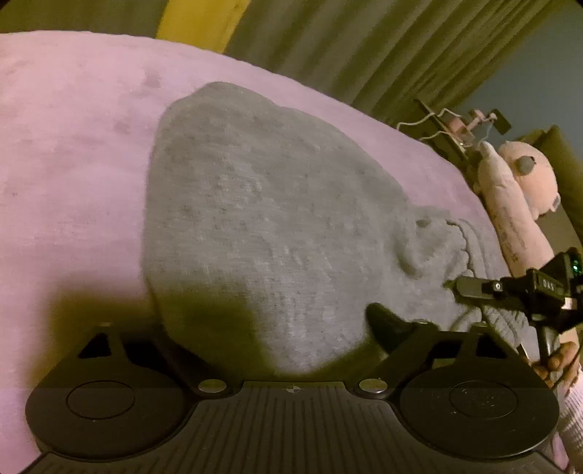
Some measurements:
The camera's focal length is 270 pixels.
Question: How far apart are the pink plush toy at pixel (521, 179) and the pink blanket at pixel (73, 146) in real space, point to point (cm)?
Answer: 121.5

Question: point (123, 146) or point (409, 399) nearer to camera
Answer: point (409, 399)

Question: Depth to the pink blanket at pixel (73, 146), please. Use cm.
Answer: 13.3

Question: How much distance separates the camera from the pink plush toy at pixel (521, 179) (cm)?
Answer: 77.1

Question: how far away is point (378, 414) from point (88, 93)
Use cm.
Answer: 27.5

